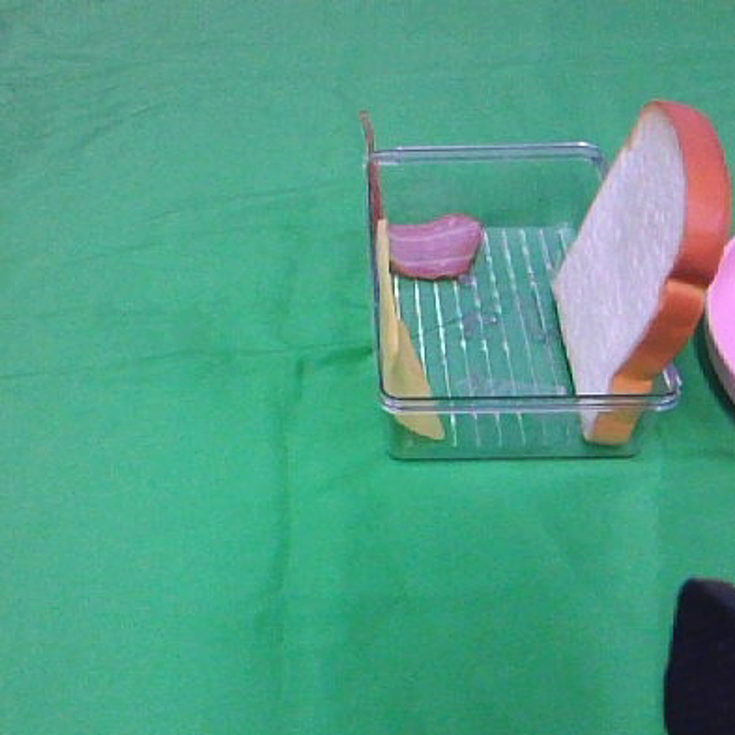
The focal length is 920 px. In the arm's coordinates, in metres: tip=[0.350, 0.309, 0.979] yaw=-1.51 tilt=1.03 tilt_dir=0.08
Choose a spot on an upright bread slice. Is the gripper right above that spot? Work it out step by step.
Upright bread slice: at (638, 244)
Where the gripper would land: below the image
Error right in the image ≈ 0.136 m
Error up in the image ≈ 0.255 m
Image right, in the arm's axes = (cos(yaw), sin(yaw)) = (cos(-1.51), sin(-1.51)) = (0.061, -0.998)
Image up, in the arm's axes = (-sin(yaw), cos(yaw)) = (0.998, 0.061)
Move = error right · image right + error up · image up = 0.136 · (0.061, -0.998) + 0.255 · (0.998, 0.061) = (0.263, -0.120) m
Target = tip + move = (0.350, 0.309) + (0.263, -0.120) = (0.613, 0.189) m
Distance to move = √(0.263² + (-0.120)²) = 0.289 m
Lined up (within 0.02 m)? 0.289 ≥ 0.02, so no
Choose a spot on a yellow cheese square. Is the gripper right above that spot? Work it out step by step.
Yellow cheese square: at (399, 346)
Where the gripper would land: below the image
Error right in the image ≈ 0.033 m
Error up in the image ≈ 0.232 m
Image right, in the arm's axes = (cos(yaw), sin(yaw)) = (cos(-1.51), sin(-1.51)) = (0.061, -0.998)
Image up, in the arm's axes = (-sin(yaw), cos(yaw)) = (0.998, 0.061)
Move = error right · image right + error up · image up = 0.033 · (0.061, -0.998) + 0.232 · (0.998, 0.061) = (0.234, -0.019) m
Target = tip + move = (0.350, 0.309) + (0.234, -0.019) = (0.584, 0.290) m
Distance to move = √(0.234² + (-0.019)²) = 0.235 m
Lined up (within 0.02 m)? 0.235 ≥ 0.02, so no
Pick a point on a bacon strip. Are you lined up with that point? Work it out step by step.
Bacon strip: at (436, 244)
Where the gripper would land: below the image
Error right in the image ≈ 0.065 m
Error up in the image ≈ 0.355 m
Image right, in the arm's axes = (cos(yaw), sin(yaw)) = (cos(-1.51), sin(-1.51)) = (0.061, -0.998)
Image up, in the arm's axes = (-sin(yaw), cos(yaw)) = (0.998, 0.061)
Move = error right · image right + error up · image up = 0.065 · (0.061, -0.998) + 0.355 · (0.998, 0.061) = (0.358, -0.043) m
Target = tip + move = (0.350, 0.309) + (0.358, -0.043) = (0.708, 0.266) m
Distance to move = √(0.358² + (-0.043)²) = 0.361 m
Lined up (within 0.02 m)? 0.361 ≥ 0.02, so no
